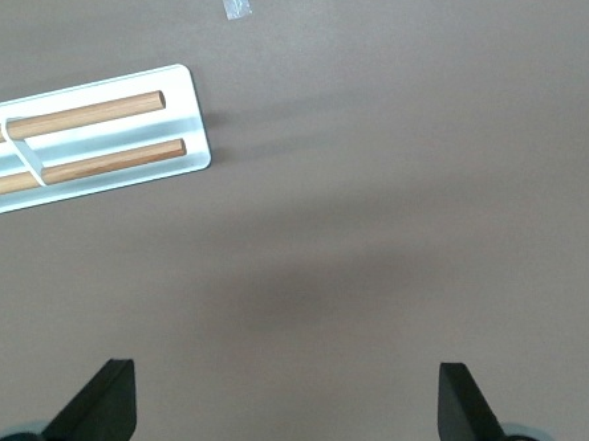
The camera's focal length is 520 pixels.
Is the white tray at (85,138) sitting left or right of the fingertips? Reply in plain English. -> To line up with the white tray at (85,138), the gripper must shift left.
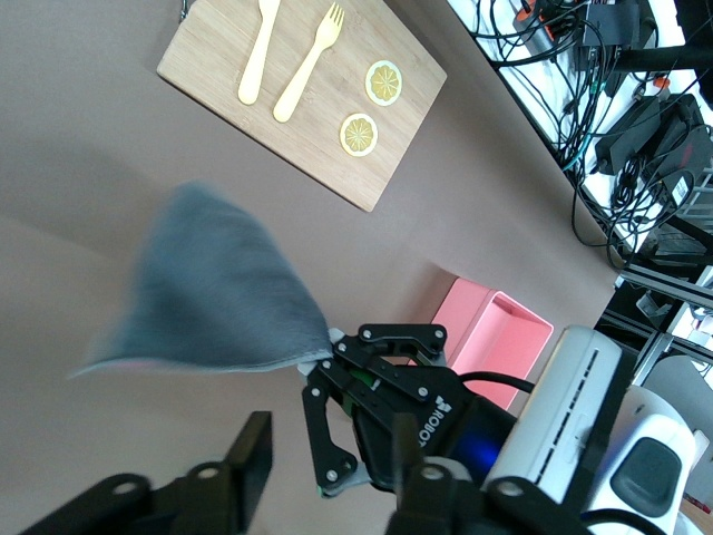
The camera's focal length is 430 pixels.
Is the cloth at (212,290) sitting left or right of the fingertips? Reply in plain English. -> To line up with the cloth at (212,290), the gripper must shift left.
